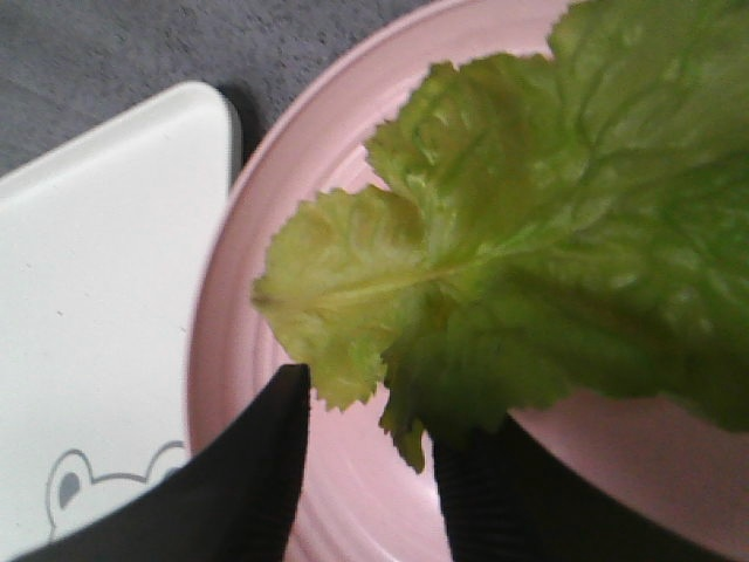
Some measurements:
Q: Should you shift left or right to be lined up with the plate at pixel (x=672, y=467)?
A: right
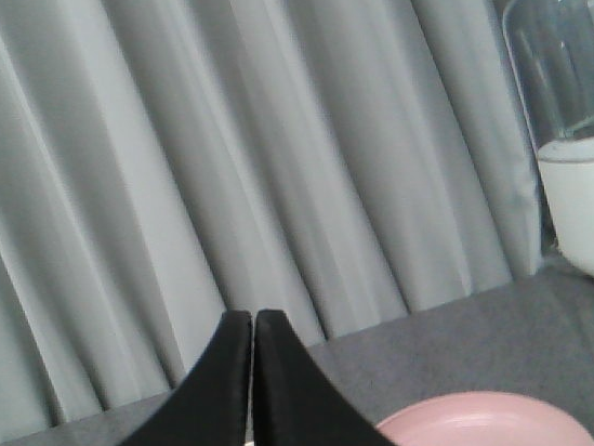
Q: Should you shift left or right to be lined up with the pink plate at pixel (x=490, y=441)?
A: right
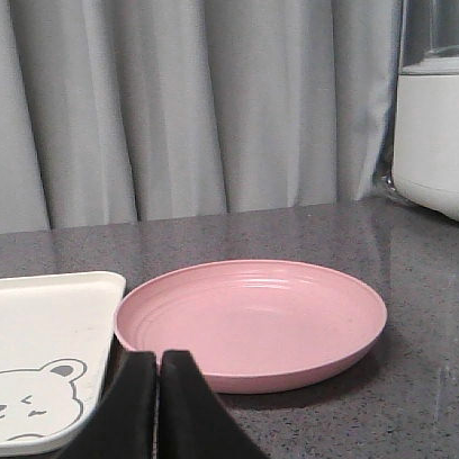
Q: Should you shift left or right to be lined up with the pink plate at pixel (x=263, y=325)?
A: right
